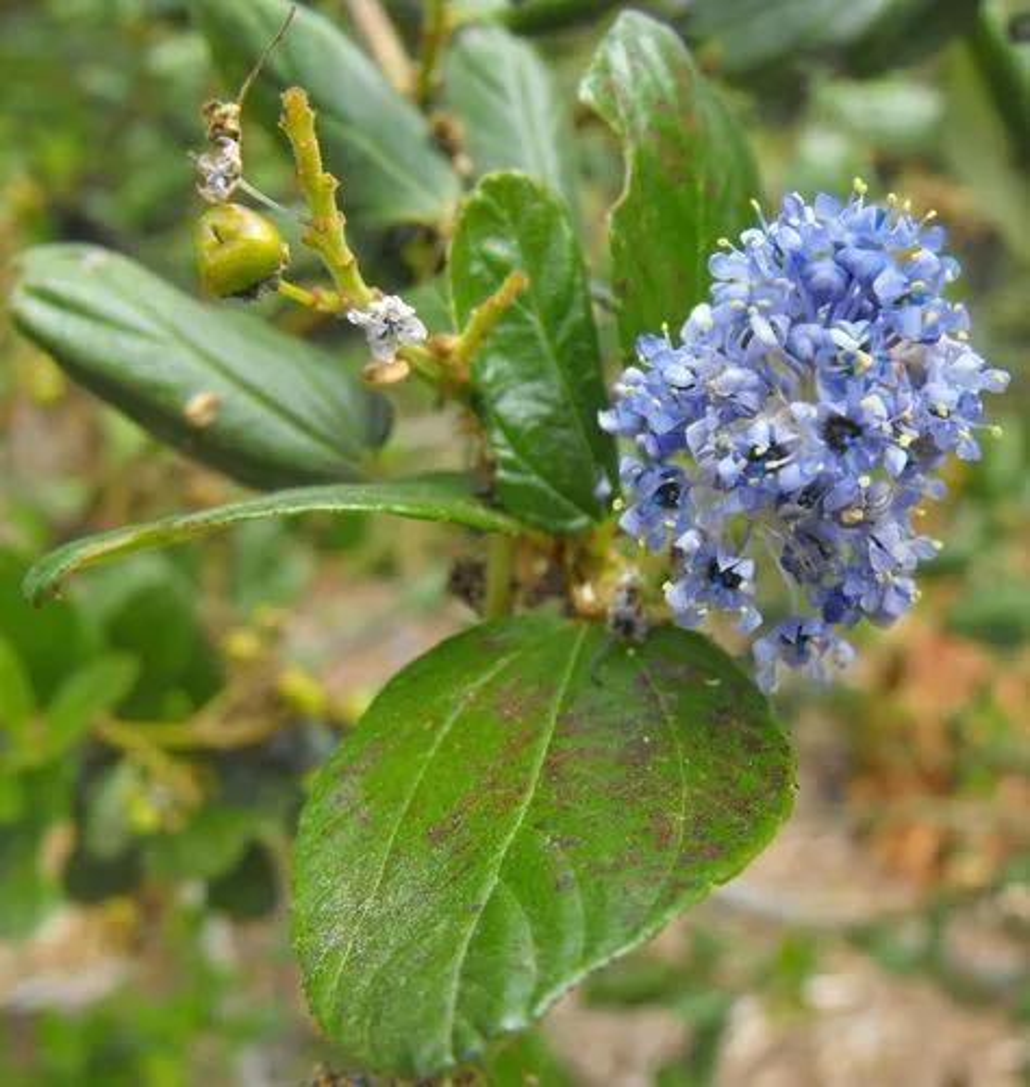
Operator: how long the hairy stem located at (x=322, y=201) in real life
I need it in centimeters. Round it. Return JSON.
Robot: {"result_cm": 1}
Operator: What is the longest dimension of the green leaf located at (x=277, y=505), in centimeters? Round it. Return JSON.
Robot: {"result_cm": 2}
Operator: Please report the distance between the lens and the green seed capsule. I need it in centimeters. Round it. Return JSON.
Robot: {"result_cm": 11}
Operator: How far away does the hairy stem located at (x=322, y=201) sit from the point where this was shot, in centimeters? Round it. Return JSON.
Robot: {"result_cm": 11}
